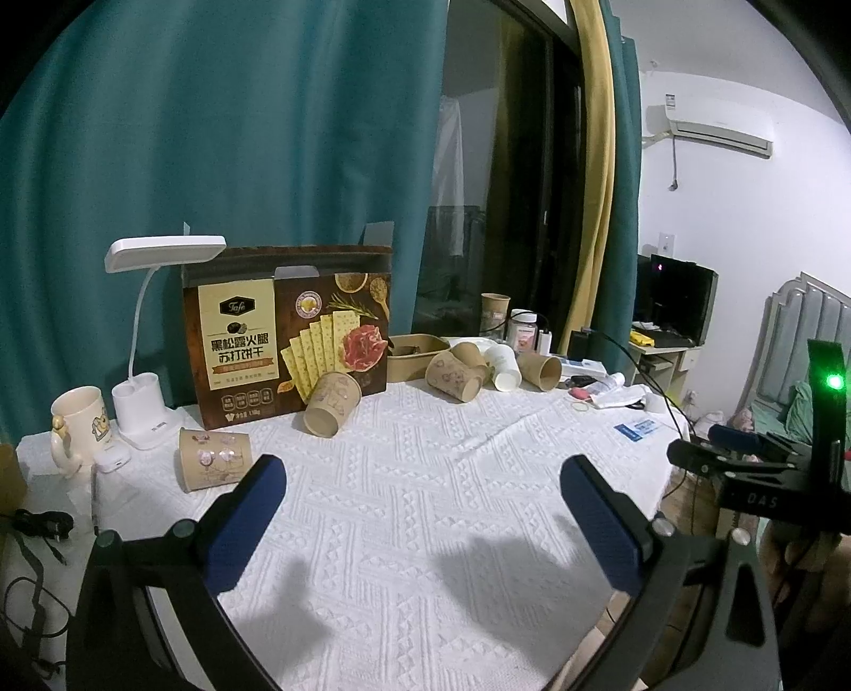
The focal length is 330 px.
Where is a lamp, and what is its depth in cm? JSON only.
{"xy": [166, 251], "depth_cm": 24.8}
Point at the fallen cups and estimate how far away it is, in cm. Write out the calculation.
Location: (331, 404)
Endpoints: (311, 395), (350, 415)
Apparent span = √((350 − 311)² + (415 − 395)²) = 44 px
True span ≈ 6.4 cm
Depth = focal length × true span ÷ apparent span = 330 × 6.4 ÷ 44 = 48.0 cm
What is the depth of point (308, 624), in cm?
18.8
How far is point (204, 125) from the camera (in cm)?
32.8
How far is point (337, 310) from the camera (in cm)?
49.4
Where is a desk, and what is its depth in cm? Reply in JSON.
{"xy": [425, 532], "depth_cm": 30.6}
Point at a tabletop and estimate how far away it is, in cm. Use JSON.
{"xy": [425, 478], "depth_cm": 38.8}
